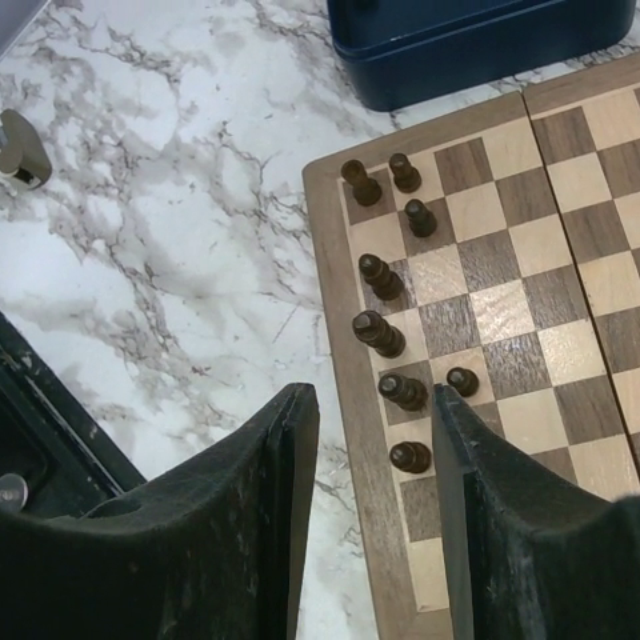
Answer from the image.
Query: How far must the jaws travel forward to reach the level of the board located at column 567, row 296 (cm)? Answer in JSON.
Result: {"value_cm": 13}
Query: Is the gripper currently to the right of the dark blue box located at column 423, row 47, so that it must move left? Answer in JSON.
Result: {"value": false}
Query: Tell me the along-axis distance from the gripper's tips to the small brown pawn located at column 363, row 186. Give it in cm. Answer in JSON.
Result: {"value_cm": 20}
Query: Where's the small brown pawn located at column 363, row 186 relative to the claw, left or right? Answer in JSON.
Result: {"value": "left"}
